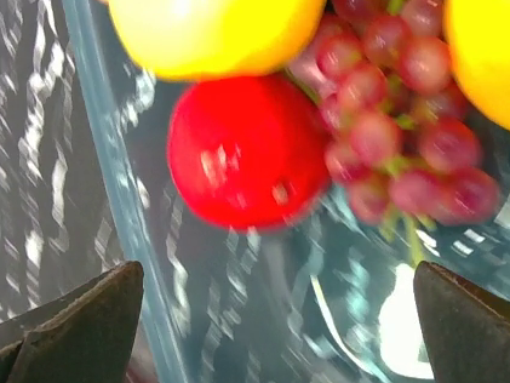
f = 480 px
tool tip to the bowl at column 285, row 333, distance please
(in centimeters) Use a full sentence.
From the fingertips, the distance to the bowl at column 285, row 333 comes to 13.1 cm.

